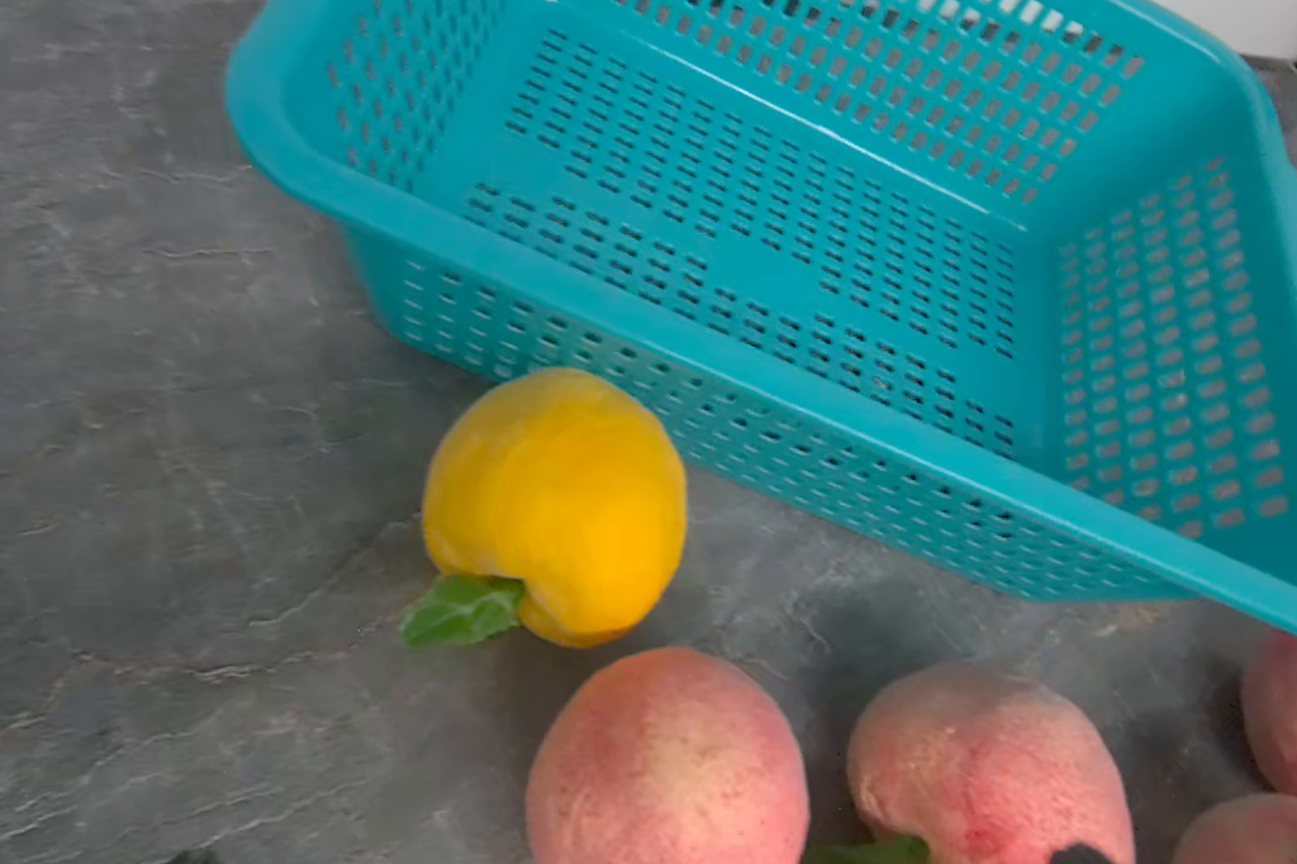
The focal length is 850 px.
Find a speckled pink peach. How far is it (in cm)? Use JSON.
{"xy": [666, 787], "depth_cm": 19.7}
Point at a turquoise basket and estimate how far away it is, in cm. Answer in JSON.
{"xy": [717, 127], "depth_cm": 40.1}
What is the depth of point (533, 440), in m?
0.230
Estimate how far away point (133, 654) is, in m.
0.239
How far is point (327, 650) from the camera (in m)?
0.254
